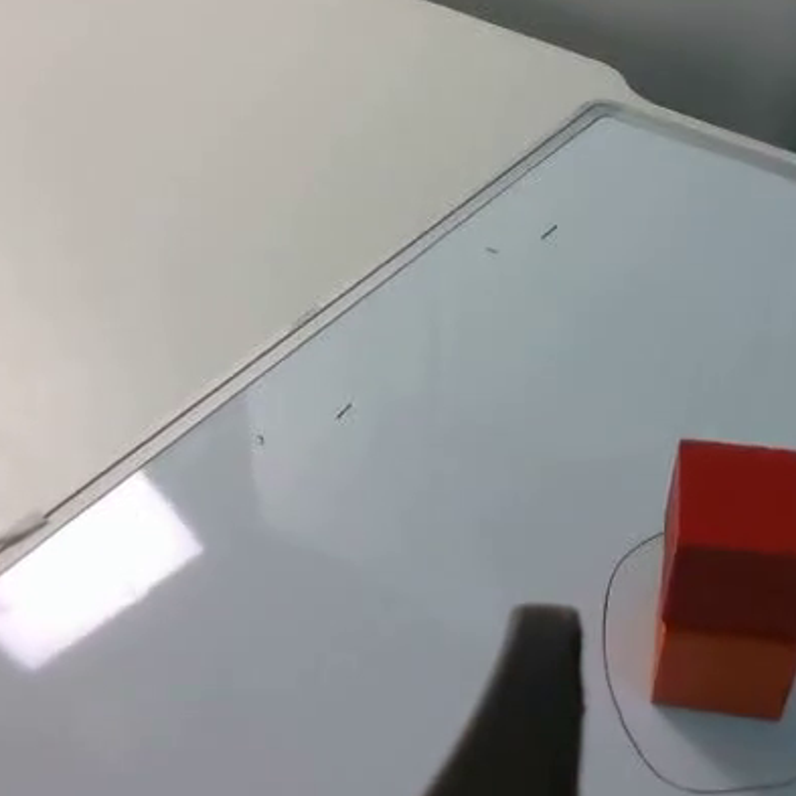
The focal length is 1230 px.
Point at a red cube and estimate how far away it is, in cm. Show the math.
Location: (744, 531)
Opposite edges: (735, 633), (754, 447)
Apparent span = √((754 − 735)² + (633 − 447)²) = 187 px
Physical span ≈ 6.6 cm
Depth = focal length × physical span ÷ apparent span = 1230 × 6.6 ÷ 187 = 43.4 cm
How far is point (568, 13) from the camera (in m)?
0.948
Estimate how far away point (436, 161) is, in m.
0.790
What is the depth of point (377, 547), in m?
0.541
